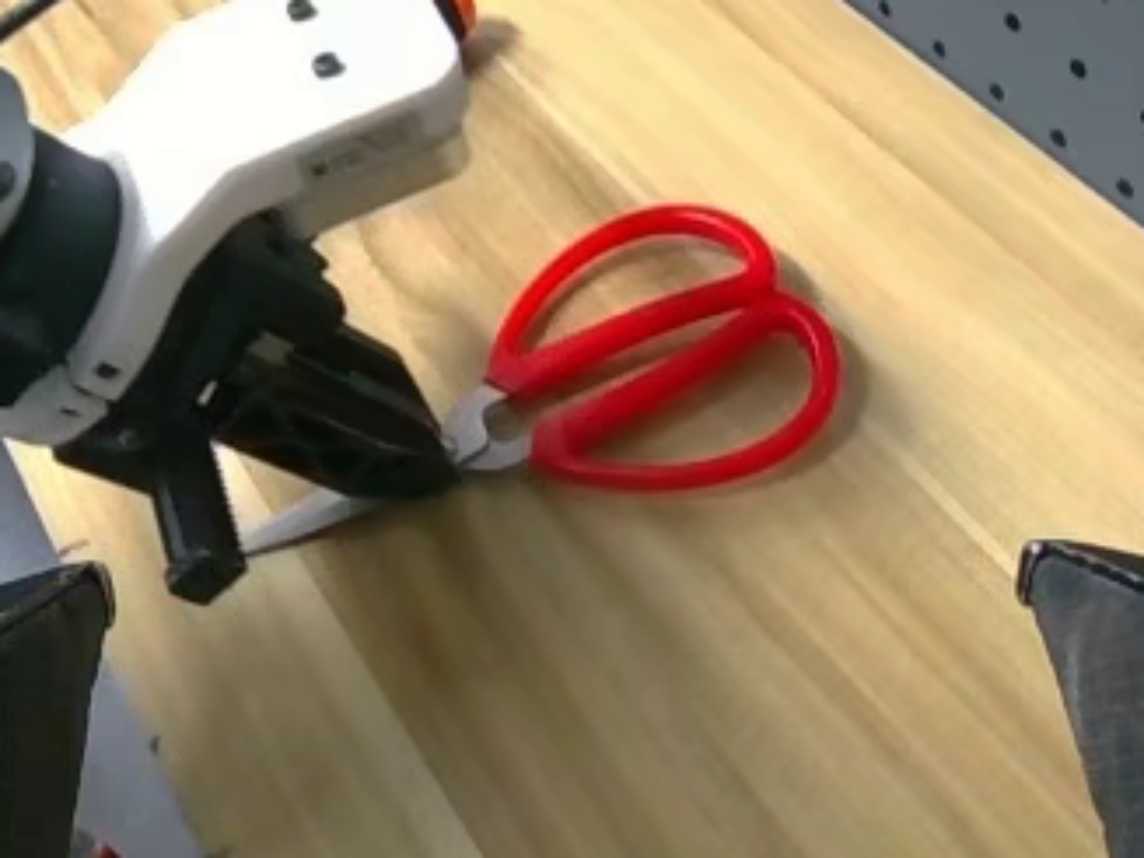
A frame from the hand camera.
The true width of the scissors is 9.1 centimeters.
